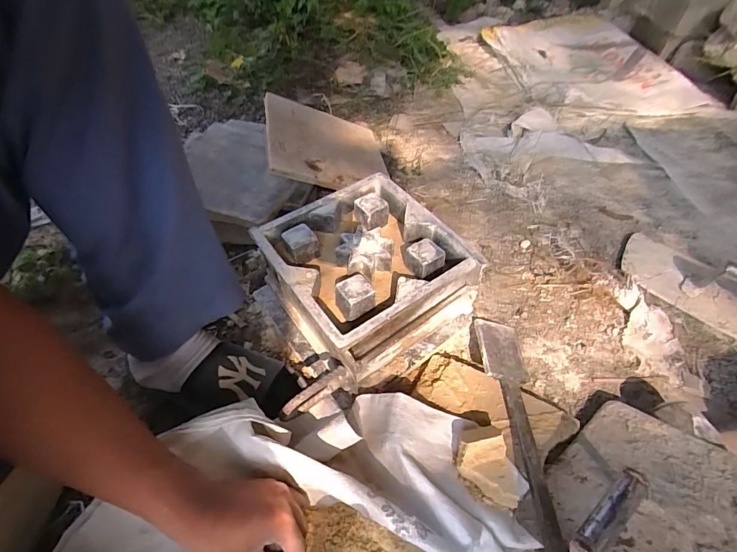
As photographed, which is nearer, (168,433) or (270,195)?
(168,433)

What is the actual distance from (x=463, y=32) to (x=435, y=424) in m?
1.364

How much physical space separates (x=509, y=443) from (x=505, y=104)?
894 mm

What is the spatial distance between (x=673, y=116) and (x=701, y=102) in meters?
0.112

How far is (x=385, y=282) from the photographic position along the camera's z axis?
0.549 m

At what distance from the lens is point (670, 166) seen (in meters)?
0.894

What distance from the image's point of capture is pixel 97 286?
1.339 ft

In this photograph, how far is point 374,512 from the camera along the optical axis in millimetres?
388

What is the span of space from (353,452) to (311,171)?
0.473 meters

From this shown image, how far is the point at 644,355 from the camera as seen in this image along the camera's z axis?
582 millimetres

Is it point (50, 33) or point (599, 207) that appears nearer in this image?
point (50, 33)

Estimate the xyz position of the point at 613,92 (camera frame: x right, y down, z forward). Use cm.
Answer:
(66.1, -49.7, 107.5)

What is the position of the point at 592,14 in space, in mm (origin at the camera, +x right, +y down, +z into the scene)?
(817, -955, 1453)

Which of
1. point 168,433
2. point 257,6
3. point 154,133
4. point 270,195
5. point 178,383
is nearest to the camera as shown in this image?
point 154,133

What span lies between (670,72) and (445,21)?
72.4 cm

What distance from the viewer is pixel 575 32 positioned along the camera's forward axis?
1326 mm

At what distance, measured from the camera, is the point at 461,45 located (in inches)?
51.03

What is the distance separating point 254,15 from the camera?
1113 millimetres

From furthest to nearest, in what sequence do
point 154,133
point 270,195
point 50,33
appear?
point 270,195 → point 154,133 → point 50,33

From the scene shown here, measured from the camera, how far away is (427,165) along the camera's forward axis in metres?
0.881

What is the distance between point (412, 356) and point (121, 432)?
355 mm

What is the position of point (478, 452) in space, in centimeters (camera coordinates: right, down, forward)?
(12.1, 19.4, 43.9)

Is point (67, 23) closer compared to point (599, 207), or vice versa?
point (67, 23)
